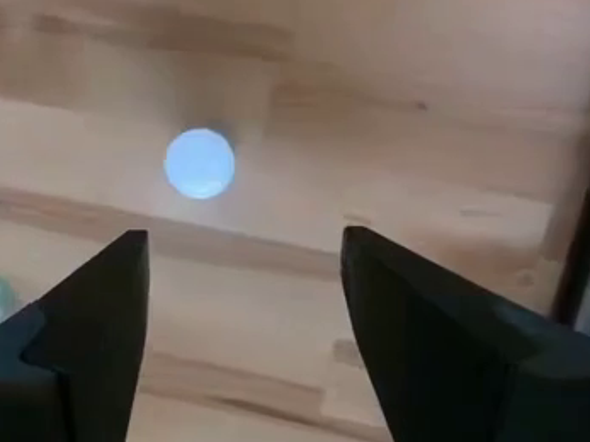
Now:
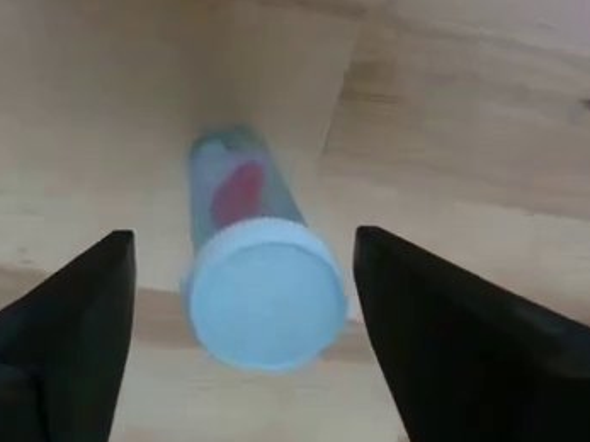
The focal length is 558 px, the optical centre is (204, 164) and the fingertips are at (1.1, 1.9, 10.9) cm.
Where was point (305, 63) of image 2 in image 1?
[249, 85]
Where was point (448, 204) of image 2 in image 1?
[347, 167]
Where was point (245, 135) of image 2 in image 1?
[220, 124]
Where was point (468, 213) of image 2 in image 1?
[361, 174]
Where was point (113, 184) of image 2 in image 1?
[151, 154]
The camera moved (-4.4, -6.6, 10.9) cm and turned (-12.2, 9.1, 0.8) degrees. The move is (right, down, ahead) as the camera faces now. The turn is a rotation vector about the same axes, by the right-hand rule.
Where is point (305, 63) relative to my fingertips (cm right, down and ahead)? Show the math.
Match in image 1: (249, 85)
Lens distortion: small
With the camera's turn undone = (249, 85) rotated by (12.2, -9.1, -0.8) degrees = (158, -42)
Shift in x = 158 − 305 = -147 px
Pixels from centre = 158 − 204 = -46 px
Depth = (focal length × move right − pixels from centre × move ahead) ÷ shift = (558 × (-4.4) − (-46) × 10.9) ÷ (-147) = (-2455.2 − (-501.4)) ÷ (-147) = -1953.8 ÷ (-147) = 13.3 cm
Right of the camera = (x − centre x) × depth ÷ focal length = (305 − 204) × 13.3 ÷ 558 = 2.4 cm
Down from the camera = (y − centre y) × depth ÷ focal length = (63 − 164) × 13.3 ÷ 558 = -2.4 cm
Offset = (right, down, depth) − fingertips = (2.4, -2.4, 13.3) − (1.1, 1.9, 10.9) = (1.3, -4.3, 2.4) cm
Between the fingers? no
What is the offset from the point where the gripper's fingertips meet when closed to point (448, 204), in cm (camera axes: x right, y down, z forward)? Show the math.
Match in image 1: (347, 167)
Lens distortion: small
With the camera's turn undone = (347, 167) rotated by (12.2, -9.1, -0.8) degrees = (256, 46)
Shift in x = 256 − 448 = -192 px
Pixels from centre = 256 − 204 = 52 px
Depth = (focal length × move right − pixels from centre × move ahead) ÷ shift = (558 × (-4.4) − 52 × 10.9) ÷ (-192) = (-2455.2 − 566.8) ÷ (-192) = -3022 ÷ (-192) = 15.7 cm
Right of the camera = (x − centre x) × depth ÷ focal length = (448 − 204) × 15.7 ÷ 558 = 6.9 cm
Down from the camera = (y − centre y) × depth ÷ focal length = (204 − 164) × 15.7 ÷ 558 = 1.1 cm
Offset = (right, down, depth) − fingertips = (6.9, 1.1, 15.7) − (1.1, 1.9, 10.9) = (5.8, -0.8, 4.8) cm
Between the fingers? no
